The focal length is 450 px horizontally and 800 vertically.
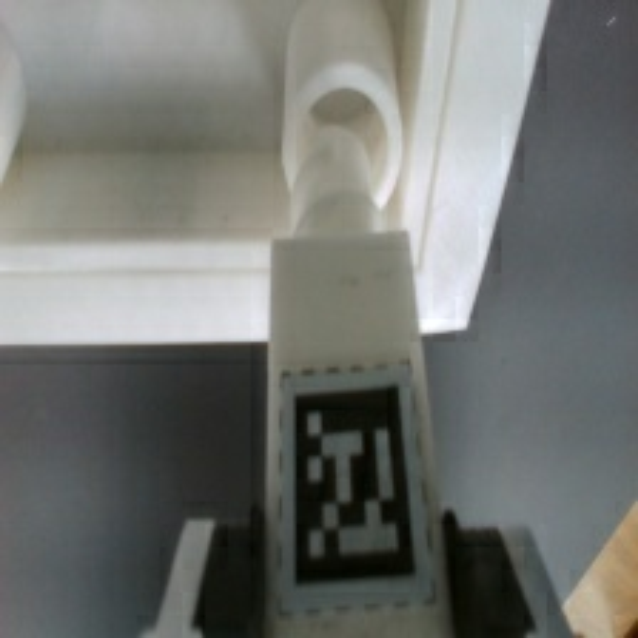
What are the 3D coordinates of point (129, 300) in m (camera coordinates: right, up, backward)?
(-0.063, 0.002, -0.147)

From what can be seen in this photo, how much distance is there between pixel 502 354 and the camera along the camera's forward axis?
21.5cm

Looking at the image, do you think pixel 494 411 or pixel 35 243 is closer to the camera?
pixel 35 243

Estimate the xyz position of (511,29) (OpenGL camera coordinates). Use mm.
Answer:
(45, 38, -108)

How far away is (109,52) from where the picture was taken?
138 mm

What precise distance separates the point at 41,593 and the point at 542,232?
1.177 feet

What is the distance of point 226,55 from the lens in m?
0.139

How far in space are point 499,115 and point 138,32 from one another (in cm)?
10.5

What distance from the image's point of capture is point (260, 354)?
0.690 feet

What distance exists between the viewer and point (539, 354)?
216 millimetres

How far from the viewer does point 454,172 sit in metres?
0.127

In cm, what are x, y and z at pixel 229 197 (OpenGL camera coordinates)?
(-3.0, 2.1, -14.5)

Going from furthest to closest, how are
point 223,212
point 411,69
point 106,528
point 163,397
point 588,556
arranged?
point 588,556
point 106,528
point 163,397
point 223,212
point 411,69

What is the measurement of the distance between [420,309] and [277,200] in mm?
52

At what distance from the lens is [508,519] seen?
0.972 ft

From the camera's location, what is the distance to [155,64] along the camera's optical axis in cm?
14.0

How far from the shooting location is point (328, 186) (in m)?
0.098

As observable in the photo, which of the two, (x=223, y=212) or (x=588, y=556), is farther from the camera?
(x=588, y=556)

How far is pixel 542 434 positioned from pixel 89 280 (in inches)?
8.88

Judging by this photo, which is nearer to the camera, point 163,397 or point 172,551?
point 163,397

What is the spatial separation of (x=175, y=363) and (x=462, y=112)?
0.149m

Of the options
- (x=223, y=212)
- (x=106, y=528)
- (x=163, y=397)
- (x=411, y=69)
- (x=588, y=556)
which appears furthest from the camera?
(x=588, y=556)

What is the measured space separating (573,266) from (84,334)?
19.0cm
